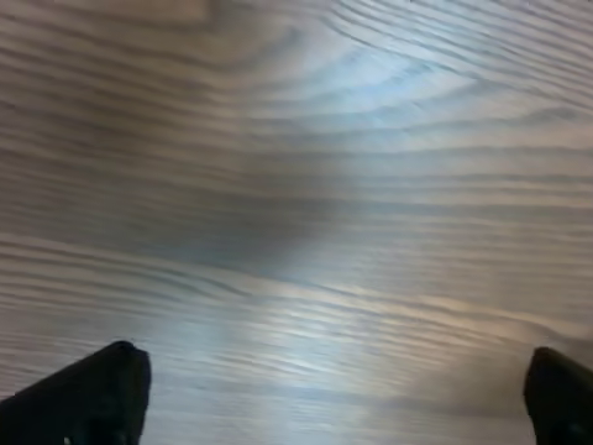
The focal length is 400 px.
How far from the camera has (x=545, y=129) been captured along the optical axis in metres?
0.197

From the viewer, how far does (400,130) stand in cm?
19.4

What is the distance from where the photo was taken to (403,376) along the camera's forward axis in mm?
244

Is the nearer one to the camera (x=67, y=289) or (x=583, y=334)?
(x=67, y=289)

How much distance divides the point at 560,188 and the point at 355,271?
0.122 metres

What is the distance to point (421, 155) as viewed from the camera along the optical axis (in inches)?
7.83

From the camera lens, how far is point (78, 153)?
0.629 feet

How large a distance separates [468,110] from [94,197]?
0.186m

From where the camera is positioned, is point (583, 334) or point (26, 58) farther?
point (583, 334)

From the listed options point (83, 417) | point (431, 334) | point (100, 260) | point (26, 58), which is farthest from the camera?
point (431, 334)

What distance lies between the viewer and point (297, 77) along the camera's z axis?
18.4cm

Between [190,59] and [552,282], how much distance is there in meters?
0.233

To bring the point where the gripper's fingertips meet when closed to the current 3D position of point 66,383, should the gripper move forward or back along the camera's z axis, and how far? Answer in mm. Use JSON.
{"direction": "back", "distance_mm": 20}

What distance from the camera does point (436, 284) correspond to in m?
0.224

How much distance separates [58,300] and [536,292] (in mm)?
267

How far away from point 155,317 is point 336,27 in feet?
0.563

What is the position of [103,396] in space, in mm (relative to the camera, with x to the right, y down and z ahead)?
(-39, 35, 85)

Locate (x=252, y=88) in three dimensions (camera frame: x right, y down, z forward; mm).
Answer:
(-20, -61, 185)

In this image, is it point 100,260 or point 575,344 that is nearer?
point 100,260

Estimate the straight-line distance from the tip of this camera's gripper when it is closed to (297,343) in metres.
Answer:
0.142

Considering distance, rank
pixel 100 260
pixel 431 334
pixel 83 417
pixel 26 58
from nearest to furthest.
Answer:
pixel 83 417
pixel 26 58
pixel 100 260
pixel 431 334

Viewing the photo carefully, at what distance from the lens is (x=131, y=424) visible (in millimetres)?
96

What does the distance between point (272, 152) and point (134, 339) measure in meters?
0.127

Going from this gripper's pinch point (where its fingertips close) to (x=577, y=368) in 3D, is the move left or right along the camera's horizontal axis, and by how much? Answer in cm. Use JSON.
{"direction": "right", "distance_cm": 4.8}

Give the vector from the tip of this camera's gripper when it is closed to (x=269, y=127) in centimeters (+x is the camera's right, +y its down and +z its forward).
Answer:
(-2.0, -7.9, 9.7)

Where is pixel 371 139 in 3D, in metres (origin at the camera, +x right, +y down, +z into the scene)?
(0.037, -0.041, 0.195)

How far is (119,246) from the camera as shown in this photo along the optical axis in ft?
0.680
